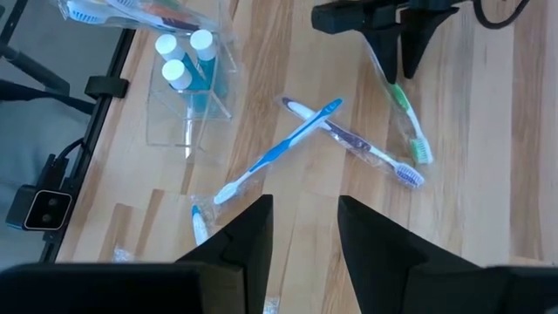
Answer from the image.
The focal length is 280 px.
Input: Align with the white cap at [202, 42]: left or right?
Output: left
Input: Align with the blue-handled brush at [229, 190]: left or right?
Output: left
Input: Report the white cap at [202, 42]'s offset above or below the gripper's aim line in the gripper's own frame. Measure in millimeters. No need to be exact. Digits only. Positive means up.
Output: 65
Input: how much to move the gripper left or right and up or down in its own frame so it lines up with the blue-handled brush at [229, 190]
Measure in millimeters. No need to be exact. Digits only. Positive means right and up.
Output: [-66, -90]
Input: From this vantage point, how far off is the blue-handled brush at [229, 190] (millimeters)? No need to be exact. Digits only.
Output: 318
